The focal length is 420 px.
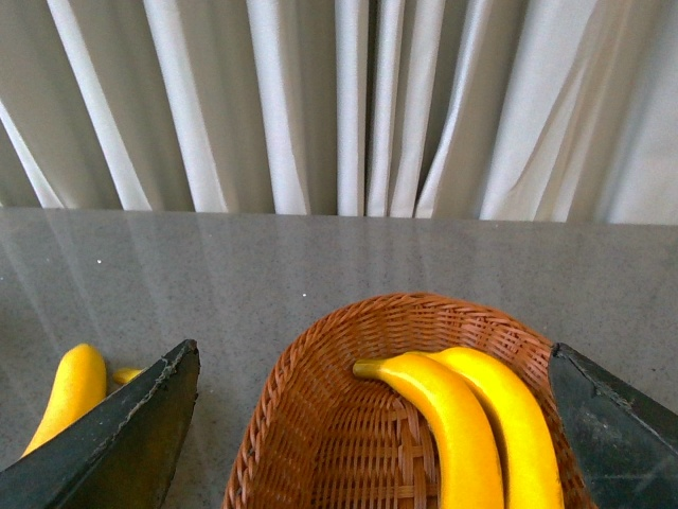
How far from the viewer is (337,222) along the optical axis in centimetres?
66.8

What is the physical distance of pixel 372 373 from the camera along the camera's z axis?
35.5 cm

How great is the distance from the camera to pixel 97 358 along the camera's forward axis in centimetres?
38.1

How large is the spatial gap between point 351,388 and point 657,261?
18.72 inches

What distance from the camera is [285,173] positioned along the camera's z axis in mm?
645

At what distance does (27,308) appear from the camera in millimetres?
487

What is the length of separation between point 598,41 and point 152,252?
62.4 cm

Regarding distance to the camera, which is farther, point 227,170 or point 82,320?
point 227,170

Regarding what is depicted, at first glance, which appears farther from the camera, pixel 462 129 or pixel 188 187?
pixel 188 187

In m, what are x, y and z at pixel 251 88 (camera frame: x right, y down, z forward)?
(-0.127, -0.247, 0.608)

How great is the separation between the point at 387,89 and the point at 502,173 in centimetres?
20.5

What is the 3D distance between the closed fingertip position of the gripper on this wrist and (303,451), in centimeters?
24.2

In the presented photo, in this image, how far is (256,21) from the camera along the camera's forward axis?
0.525 meters

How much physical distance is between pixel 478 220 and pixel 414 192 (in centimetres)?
11.6

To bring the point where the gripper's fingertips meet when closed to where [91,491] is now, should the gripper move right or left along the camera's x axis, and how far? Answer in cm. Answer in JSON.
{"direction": "left", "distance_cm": 4.5}

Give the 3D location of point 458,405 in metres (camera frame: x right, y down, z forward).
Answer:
(0.085, 0.104, 0.300)

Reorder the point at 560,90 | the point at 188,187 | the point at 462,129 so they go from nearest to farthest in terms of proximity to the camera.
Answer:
the point at 560,90
the point at 462,129
the point at 188,187

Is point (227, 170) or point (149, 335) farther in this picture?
point (227, 170)

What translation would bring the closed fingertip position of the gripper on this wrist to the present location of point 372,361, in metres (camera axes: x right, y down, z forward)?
(0.021, 0.065, 0.263)

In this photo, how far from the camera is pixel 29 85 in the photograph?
613 mm

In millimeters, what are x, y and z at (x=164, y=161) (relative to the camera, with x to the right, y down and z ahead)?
(-287, -161, 692)

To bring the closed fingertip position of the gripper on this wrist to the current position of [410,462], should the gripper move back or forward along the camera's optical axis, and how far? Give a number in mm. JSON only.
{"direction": "forward", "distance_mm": 206}

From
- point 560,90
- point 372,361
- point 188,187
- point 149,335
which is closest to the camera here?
point 372,361

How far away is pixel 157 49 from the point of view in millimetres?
558

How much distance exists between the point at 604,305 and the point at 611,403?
47.7 cm

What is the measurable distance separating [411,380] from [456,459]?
0.070 meters

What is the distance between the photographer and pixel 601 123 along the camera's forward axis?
56.5 cm
